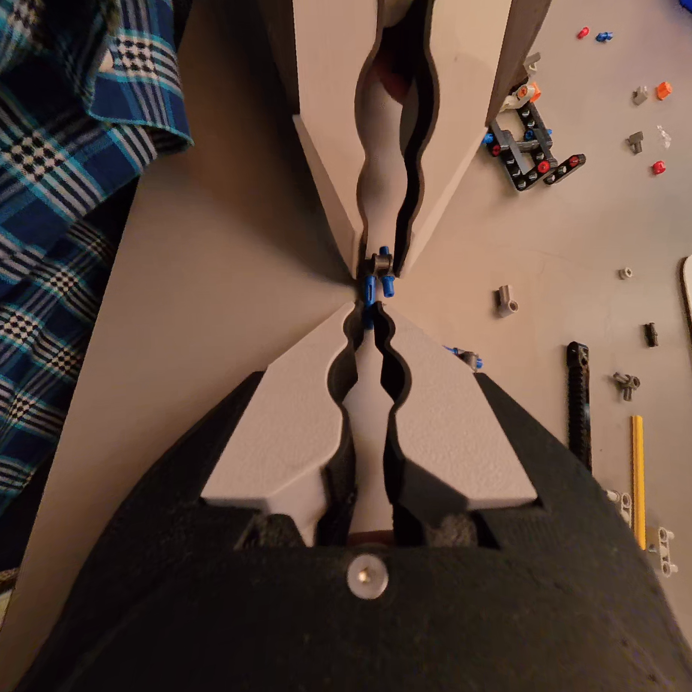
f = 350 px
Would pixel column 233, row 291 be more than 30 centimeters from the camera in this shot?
nope
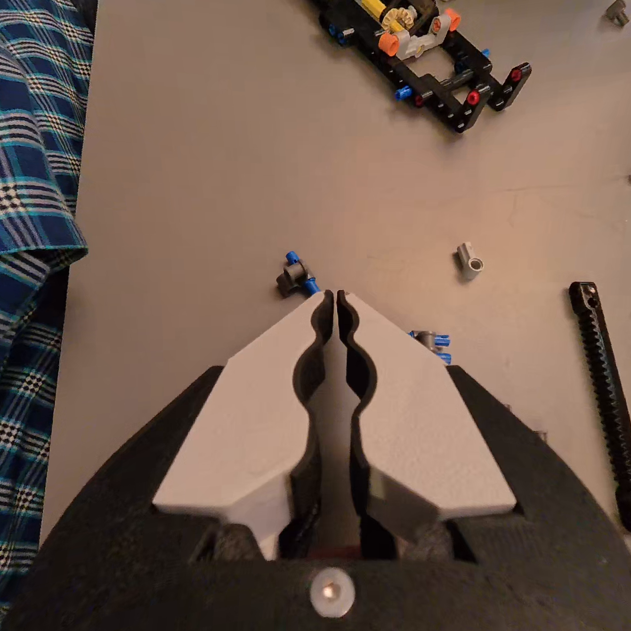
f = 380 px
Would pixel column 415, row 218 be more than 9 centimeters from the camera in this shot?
yep
